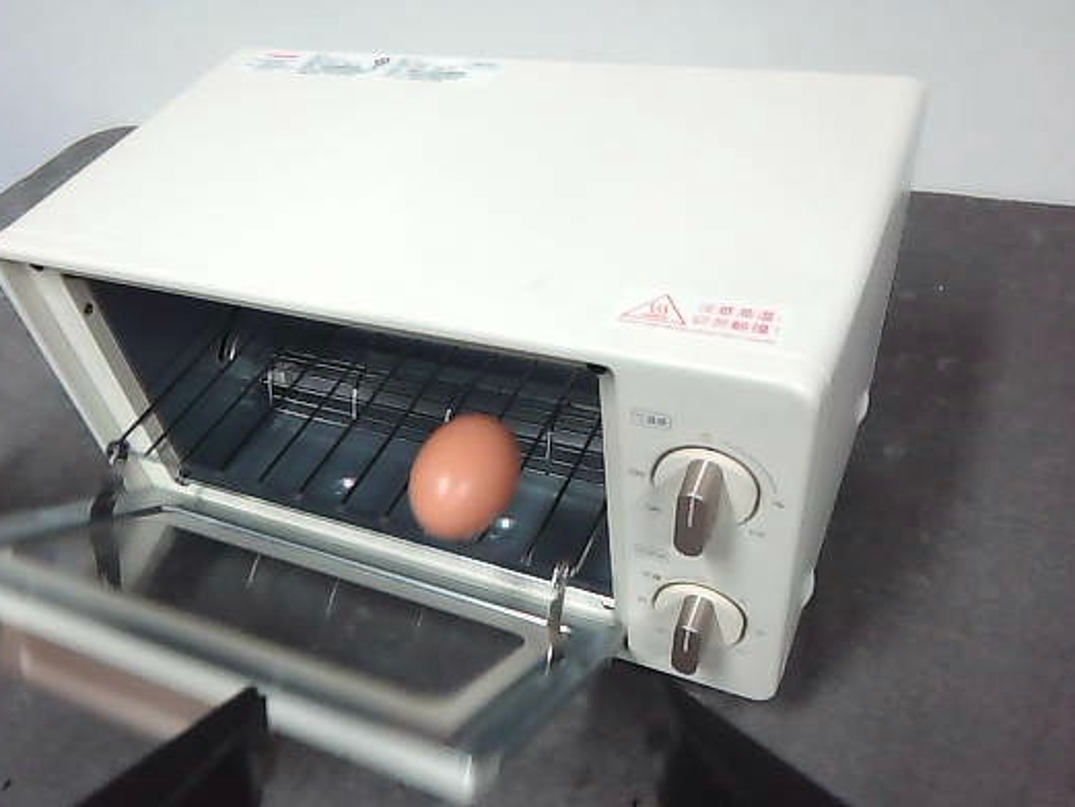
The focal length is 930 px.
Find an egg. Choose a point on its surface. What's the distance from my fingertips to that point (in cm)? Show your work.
Where the fingertips would meet: pixel (462, 714), depth ≈ 12.3 cm
Egg: pixel (468, 462), depth ≈ 40.3 cm
Ahead = object depth − fingertip depth = 40.3 − 12.3 = 28.0 cm
Right of the fingertips ≈ 0.5 cm
Down from the fingertips ≈ -4.2 cm
Total distance = √(ahead² + right² + down²) = √(28.0² + 0.5² + (-4.2)²) = 28.3 cm
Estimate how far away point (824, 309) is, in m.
0.294
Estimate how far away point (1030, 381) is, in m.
0.539
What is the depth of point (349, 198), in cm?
38.6
